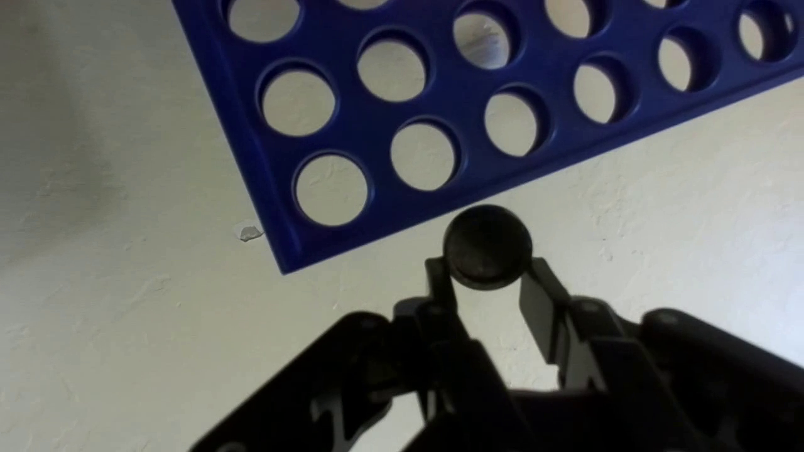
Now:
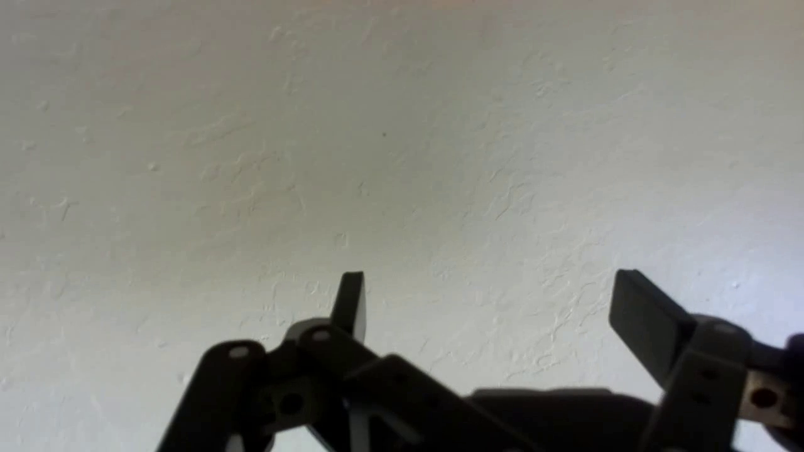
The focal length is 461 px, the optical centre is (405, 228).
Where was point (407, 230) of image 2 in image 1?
out of view
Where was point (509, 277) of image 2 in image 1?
out of view
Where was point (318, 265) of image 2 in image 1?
out of view
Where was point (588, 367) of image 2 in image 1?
out of view
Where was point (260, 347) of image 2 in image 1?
on the gripper
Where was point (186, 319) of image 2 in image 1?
out of view
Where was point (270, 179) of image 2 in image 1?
out of view
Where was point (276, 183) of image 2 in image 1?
out of view
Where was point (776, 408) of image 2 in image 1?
on the gripper
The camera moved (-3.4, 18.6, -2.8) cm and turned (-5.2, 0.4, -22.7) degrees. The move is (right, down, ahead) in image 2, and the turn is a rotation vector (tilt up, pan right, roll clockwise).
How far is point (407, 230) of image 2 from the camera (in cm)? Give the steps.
Match in image 1: out of view, so can't triangulate
Depth ≈ 37.7 cm
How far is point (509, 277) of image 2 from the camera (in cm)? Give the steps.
Match in image 1: out of view, so can't triangulate
Depth ≈ 40.3 cm
